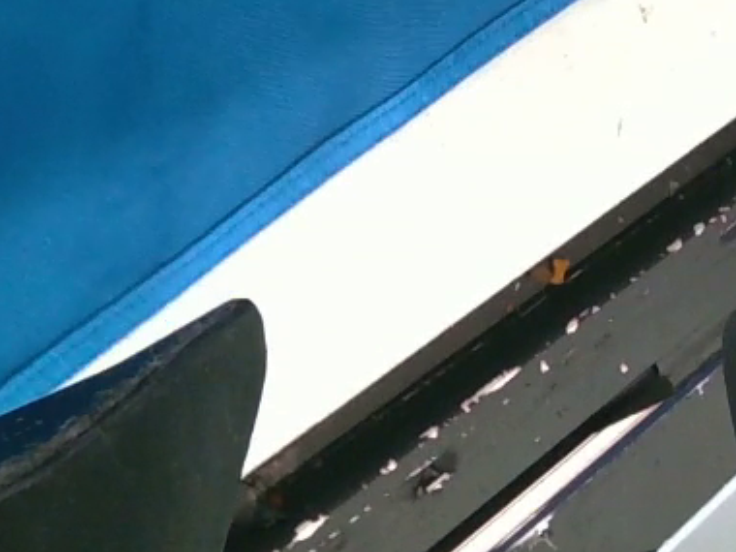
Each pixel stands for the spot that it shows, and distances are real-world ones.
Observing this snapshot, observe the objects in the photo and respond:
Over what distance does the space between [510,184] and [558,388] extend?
0.080 meters

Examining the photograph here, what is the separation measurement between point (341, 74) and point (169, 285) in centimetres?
7.4

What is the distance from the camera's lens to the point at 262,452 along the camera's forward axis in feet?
0.842

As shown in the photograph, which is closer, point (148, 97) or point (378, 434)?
point (148, 97)

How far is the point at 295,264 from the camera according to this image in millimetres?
245

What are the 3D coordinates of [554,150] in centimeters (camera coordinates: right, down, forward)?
(6.3, -4.2, 27.2)

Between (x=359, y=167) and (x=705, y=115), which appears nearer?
(x=359, y=167)

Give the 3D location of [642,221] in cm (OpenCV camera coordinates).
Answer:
(10.2, -2.0, 29.8)

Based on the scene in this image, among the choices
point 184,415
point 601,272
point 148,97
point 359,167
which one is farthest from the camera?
point 601,272

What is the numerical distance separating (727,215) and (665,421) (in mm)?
86

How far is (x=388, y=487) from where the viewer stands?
276 millimetres

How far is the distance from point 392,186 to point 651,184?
106mm

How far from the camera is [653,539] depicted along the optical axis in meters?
0.338

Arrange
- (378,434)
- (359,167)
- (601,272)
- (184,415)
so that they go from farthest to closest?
(601,272)
(378,434)
(359,167)
(184,415)

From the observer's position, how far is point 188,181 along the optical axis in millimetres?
225

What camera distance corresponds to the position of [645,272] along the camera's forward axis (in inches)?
11.82

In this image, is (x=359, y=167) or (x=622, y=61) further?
(x=622, y=61)

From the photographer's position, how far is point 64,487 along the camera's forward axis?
3.59 inches

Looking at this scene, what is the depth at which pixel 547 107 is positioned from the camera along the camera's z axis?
26.7 cm

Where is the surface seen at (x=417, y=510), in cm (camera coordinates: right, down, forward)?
(1.8, 7.9, 28.4)

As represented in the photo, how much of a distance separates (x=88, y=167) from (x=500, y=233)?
126 mm

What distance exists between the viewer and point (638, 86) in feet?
0.918

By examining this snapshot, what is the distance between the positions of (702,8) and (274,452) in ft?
0.694
